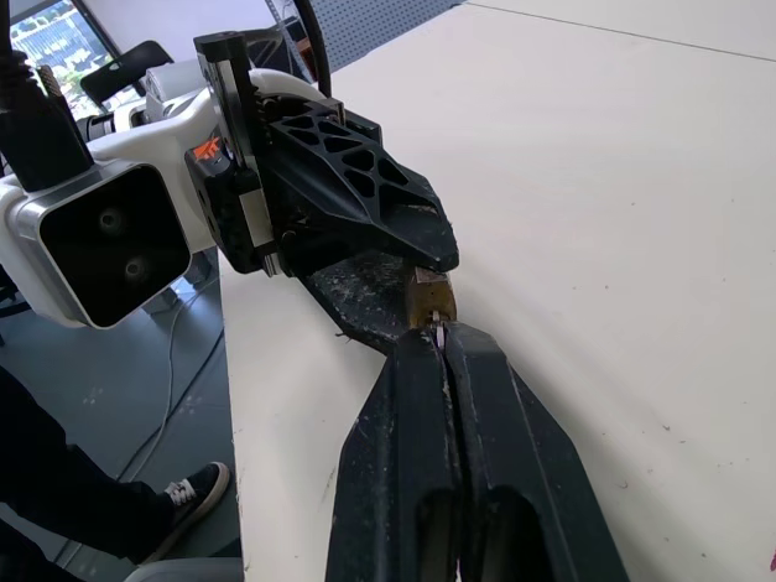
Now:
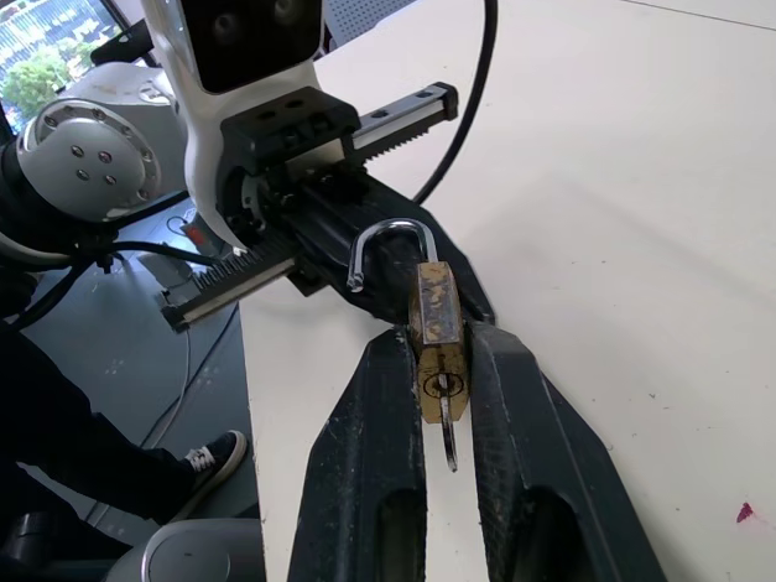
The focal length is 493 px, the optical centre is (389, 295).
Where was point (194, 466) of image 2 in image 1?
[174, 500]
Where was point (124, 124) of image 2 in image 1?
moved
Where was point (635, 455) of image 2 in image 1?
[645, 489]
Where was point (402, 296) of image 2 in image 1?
moved
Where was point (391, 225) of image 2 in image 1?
moved
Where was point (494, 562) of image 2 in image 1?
on the gripper
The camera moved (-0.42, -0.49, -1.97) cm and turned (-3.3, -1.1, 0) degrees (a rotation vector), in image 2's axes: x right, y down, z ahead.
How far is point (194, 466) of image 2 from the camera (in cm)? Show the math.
Same point in image 1: (174, 500)
Lens distortion: small
With the camera's turn undone = (174, 500) rotated by (3.3, 1.1, 0) degrees = (190, 466)
Parallax in x = 190 - 194 = -4 px, too small to triangulate
Estimated depth: about 104.0 cm
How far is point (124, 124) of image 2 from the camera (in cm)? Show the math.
Same point in image 1: it moved, so can't triangulate
Estimated depth: about 21.0 cm
